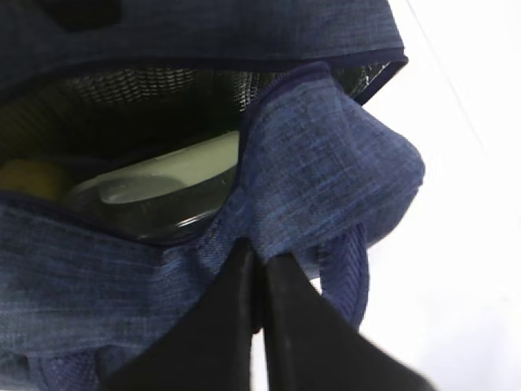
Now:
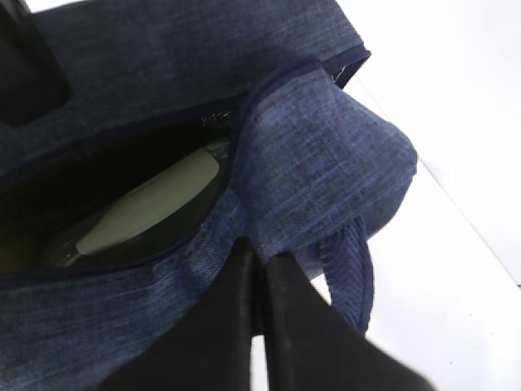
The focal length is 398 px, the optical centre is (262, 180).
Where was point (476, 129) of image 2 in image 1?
out of view
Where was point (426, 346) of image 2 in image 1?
[439, 302]
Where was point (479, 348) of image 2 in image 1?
[488, 313]
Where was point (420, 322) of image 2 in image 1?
[438, 279]
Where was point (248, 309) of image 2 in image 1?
on the gripper
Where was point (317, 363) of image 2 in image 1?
on the gripper
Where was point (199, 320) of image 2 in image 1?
on the gripper
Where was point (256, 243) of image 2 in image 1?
on the gripper
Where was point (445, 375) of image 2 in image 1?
[452, 331]
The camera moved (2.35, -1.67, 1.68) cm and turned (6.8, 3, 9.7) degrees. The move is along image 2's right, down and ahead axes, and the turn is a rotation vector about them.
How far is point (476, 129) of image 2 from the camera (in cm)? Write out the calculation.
Match in image 1: out of view, so can't triangulate
Estimated depth ≈ 39.0 cm
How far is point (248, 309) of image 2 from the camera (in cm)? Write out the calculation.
Match in image 1: it moves with the camera, so can't triangulate
Estimated depth ≈ 8.3 cm
